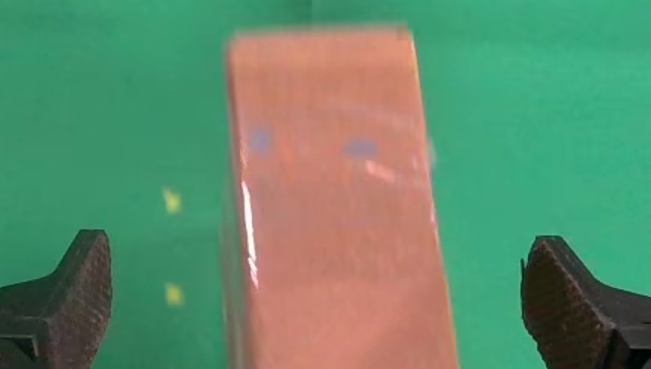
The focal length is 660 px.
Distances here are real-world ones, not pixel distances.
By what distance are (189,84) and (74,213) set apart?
0.11 m

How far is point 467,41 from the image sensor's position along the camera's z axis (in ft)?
1.48

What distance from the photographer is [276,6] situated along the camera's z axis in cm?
43.4

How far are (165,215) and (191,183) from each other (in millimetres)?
25

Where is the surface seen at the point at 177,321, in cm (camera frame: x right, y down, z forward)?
(-8.7, 8.1, 37.5)

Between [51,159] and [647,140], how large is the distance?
380 millimetres

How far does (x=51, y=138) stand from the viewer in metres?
0.40

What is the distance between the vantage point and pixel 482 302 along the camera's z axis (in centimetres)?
40.7

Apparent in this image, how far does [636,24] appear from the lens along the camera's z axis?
0.46m

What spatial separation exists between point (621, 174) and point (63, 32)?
37.1 centimetres

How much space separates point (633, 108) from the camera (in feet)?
1.46

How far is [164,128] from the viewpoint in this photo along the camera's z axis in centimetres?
40.5

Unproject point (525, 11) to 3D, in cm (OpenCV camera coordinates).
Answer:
(13.6, -11.8, 46.2)

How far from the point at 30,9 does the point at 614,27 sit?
1.281 ft

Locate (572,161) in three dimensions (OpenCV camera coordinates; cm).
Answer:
(15.8, -1.4, 43.3)

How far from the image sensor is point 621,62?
45.4cm

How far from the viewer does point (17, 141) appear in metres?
0.40

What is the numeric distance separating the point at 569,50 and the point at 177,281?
0.30 m
